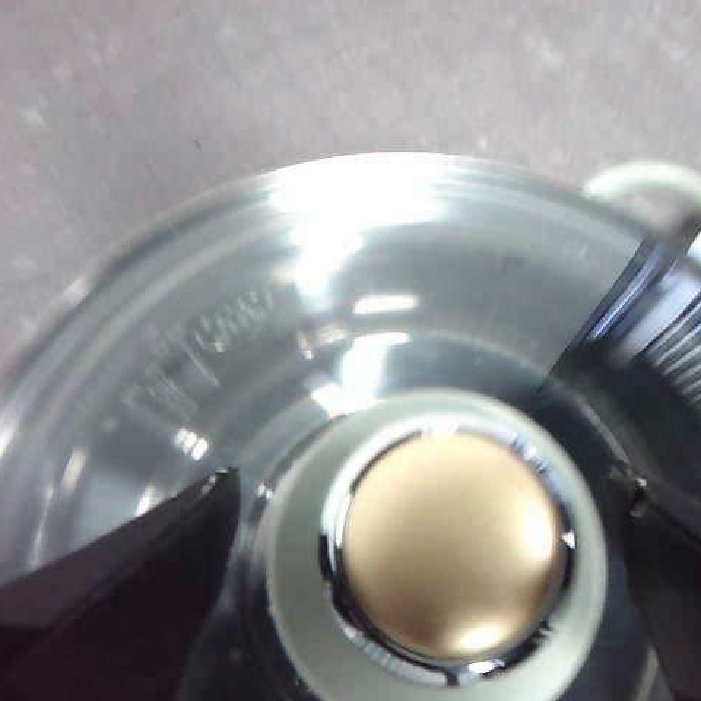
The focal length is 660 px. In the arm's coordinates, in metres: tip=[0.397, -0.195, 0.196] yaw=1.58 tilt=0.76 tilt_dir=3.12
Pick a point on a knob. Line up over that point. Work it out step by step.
Knob: at (450, 542)
Going straight down, the gripper lands at: (423, 485)
Error right in the picture ≈ 0.005 m
Error up in the picture ≈ -0.013 m
Picture right, in the arm's axes = (cos(yaw), sin(yaw)) = (cos(1.58), sin(1.58)) = (-0.009, 1.000)
Picture up, in the arm's axes = (-sin(yaw), cos(yaw)) = (-1.000, -0.009)
Move = error right · picture right + error up · picture up = 0.005 · (-0.009, 1.000) + (-0.013) · (-1.000, -0.009) = (0.013, 0.005) m
New position = tip + move = (0.397, -0.195) + (0.013, 0.005) = (0.410, -0.190) m
Distance to move = √(0.013² + 0.005²) = 0.014 m
Lined up already (within 0.02 m)? 0.014 < 0.02, so yes
